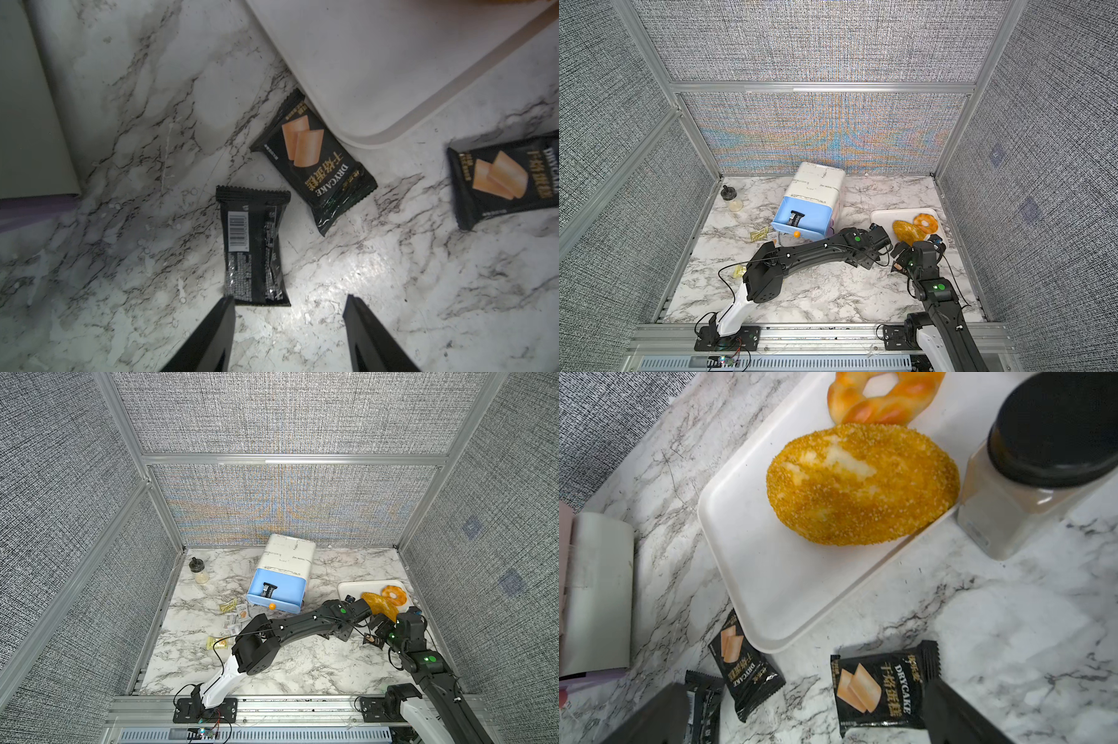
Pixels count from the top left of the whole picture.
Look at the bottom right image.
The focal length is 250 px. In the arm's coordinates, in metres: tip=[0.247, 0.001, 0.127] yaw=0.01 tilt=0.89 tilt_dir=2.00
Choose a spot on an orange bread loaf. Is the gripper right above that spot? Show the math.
Orange bread loaf: pixel (859, 483)
Spot straight below the gripper: (870, 675)
Gap right in the picture ≈ 0.012 m (as if seen from straight overhead; perspective puts the point's pixel left of the landing spot)
Gap up in the picture ≈ 0.122 m
Picture right, in the arm's axes = (cos(yaw), sin(yaw)) = (cos(0.01), sin(0.01)) = (1.000, 0.010)
Picture up, in the arm's axes = (-sin(yaw), cos(yaw)) = (-0.010, 1.000)
Move = gap right × picture right + gap up × picture up = 0.012 × (1.000, 0.010) + 0.122 × (-0.010, 1.000) = (0.011, 0.122) m
Goal = tip + move = (0.247, 0.001) + (0.011, 0.122) = (0.258, 0.123) m
Distance to move = √(0.011² + 0.122²) = 0.122 m
Lined up (within 0.02 m)? 0.122 ≥ 0.02, so no
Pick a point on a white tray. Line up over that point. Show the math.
White tray: pixel (767, 572)
Spot straight below the gripper: (870, 675)
Gap right in the picture ≈ -0.103 m
Gap up in the picture ≈ 0.087 m
Picture right, in the arm's axes = (cos(yaw), sin(yaw)) = (cos(0.01), sin(0.01)) = (1.000, 0.010)
Picture up, in the arm's axes = (-sin(yaw), cos(yaw)) = (-0.010, 1.000)
Move = gap right × picture right + gap up × picture up = -0.103 × (1.000, 0.010) + 0.087 × (-0.010, 1.000) = (-0.104, 0.086) m
Goal = tip + move = (0.247, 0.001) + (-0.104, 0.086) = (0.143, 0.087) m
Distance to move = √((-0.104)² + 0.086²) = 0.135 m
Lined up to begin with (within 0.02 m)? 0.135 ≥ 0.02, so no
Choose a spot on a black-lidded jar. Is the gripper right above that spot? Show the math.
Black-lidded jar: pixel (1038, 456)
Spot straight below the gripper: (870, 675)
Gap right in the picture ≈ 0.089 m
Gap up in the picture ≈ 0.080 m
Picture right, in the arm's axes = (cos(yaw), sin(yaw)) = (cos(0.01), sin(0.01)) = (1.000, 0.010)
Picture up, in the arm's axes = (-sin(yaw), cos(yaw)) = (-0.010, 1.000)
Move = gap right × picture right + gap up × picture up = 0.089 × (1.000, 0.010) + 0.080 × (-0.010, 1.000) = (0.088, 0.081) m
Goal = tip + move = (0.247, 0.001) + (0.088, 0.081) = (0.335, 0.082) m
Distance to move = √(0.088² + 0.081²) = 0.120 m
Lined up (within 0.02 m)? 0.120 ≥ 0.02, so no
